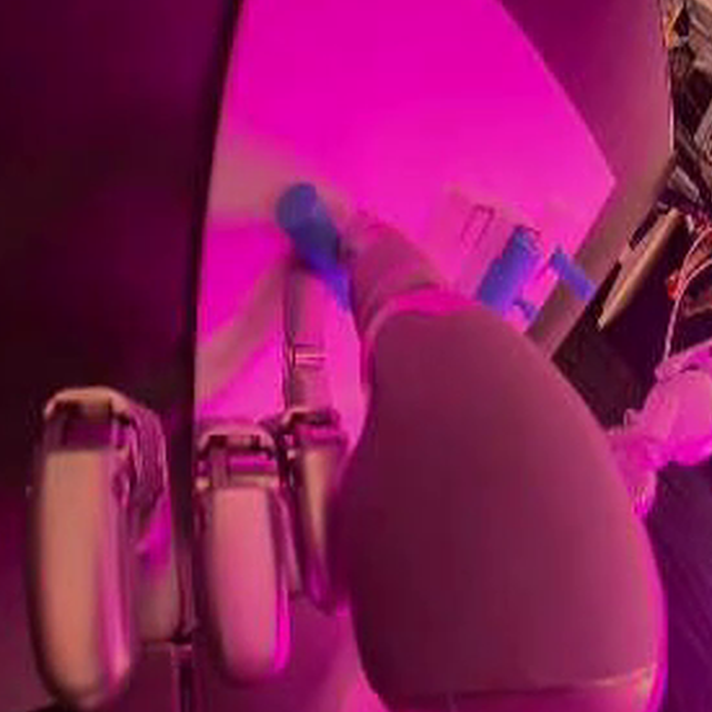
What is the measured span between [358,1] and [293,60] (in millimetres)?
24

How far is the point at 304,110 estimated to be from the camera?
9.4cm

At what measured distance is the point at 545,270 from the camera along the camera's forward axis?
0.963 ft

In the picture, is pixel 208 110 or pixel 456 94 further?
pixel 456 94

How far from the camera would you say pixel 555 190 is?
21.9 centimetres

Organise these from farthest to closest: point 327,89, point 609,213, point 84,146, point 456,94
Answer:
point 609,213, point 456,94, point 327,89, point 84,146

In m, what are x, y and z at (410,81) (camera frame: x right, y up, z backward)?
(0.018, 0.076, -0.107)

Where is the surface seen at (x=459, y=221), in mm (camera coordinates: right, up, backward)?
(49, 52, -159)

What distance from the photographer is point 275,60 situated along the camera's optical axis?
0.080 metres

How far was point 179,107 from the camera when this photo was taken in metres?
0.076

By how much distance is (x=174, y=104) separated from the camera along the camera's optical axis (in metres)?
0.074

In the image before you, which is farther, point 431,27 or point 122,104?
point 431,27

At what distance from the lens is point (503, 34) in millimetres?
114

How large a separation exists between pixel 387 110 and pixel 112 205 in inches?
3.49

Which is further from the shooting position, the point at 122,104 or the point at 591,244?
the point at 591,244

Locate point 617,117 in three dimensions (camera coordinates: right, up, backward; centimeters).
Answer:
(21.4, 16.2, -21.6)

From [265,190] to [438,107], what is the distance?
7.1cm

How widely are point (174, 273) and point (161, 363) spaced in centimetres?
3.1

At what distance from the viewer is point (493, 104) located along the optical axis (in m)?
0.135

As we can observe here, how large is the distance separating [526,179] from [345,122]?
0.452 ft

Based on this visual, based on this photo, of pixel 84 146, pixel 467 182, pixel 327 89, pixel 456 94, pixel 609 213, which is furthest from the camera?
pixel 609 213

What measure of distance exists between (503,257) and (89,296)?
0.187 meters

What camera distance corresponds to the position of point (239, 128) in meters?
0.086
